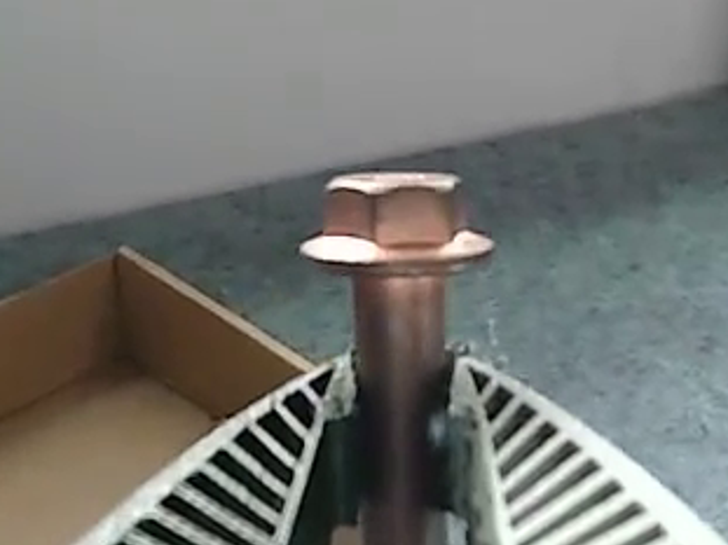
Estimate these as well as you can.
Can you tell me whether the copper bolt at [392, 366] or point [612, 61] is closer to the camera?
That's the copper bolt at [392, 366].
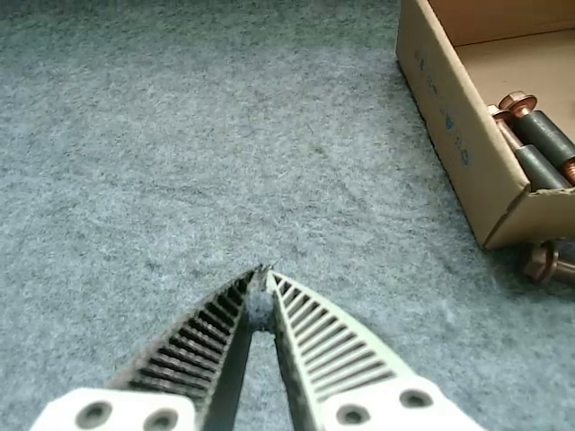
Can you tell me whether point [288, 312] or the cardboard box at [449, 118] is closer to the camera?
That's point [288, 312].
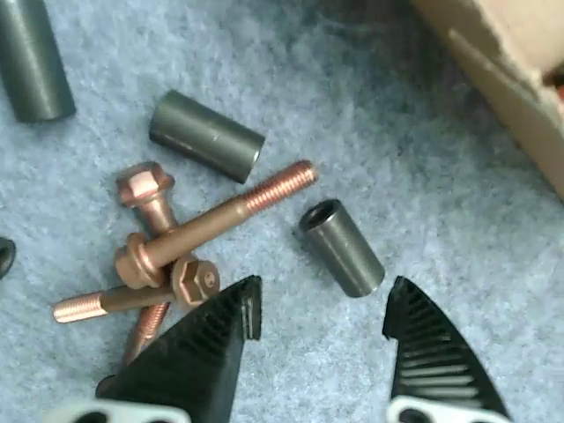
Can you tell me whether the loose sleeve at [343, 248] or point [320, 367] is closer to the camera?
That's the loose sleeve at [343, 248].
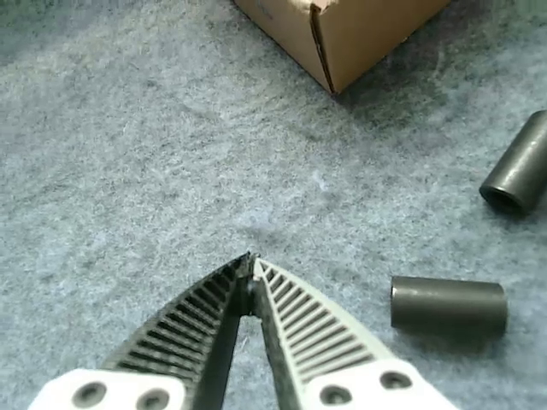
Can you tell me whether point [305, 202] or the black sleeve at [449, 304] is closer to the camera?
That's the black sleeve at [449, 304].
